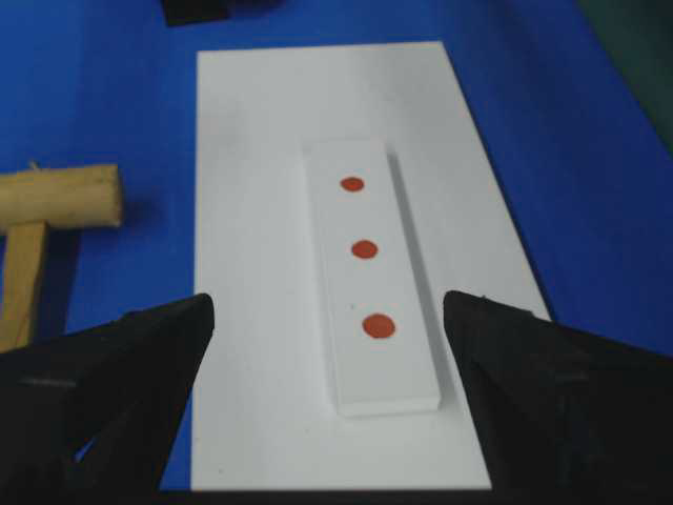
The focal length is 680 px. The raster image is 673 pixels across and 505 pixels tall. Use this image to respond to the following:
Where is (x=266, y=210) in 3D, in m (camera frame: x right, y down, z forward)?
(-0.044, -0.035, 0.460)

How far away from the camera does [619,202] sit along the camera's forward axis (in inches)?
18.55

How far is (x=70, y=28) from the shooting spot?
583mm

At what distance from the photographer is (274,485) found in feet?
1.132

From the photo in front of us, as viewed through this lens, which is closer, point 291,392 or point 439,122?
point 291,392

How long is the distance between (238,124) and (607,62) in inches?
12.30

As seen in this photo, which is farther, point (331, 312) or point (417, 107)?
point (417, 107)

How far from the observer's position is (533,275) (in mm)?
437

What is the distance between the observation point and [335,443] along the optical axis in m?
0.360

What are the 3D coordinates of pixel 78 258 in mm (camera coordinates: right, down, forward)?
(-162, -3, 436)

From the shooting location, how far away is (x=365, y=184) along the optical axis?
44.7 cm

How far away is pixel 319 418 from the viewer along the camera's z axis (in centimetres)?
36.9

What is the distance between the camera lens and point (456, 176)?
48.1 centimetres

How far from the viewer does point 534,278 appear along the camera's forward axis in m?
0.435

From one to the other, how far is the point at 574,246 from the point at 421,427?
0.168 meters

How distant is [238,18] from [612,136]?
32.8 cm

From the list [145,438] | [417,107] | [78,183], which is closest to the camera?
[145,438]

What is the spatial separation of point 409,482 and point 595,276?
0.603 ft

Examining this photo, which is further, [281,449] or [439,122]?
[439,122]

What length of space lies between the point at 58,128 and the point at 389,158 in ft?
0.805

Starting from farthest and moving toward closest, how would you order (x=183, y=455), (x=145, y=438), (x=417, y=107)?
1. (x=417, y=107)
2. (x=183, y=455)
3. (x=145, y=438)

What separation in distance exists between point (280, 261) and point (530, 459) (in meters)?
0.318

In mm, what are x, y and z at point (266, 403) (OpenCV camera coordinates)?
(-36, 77, 374)
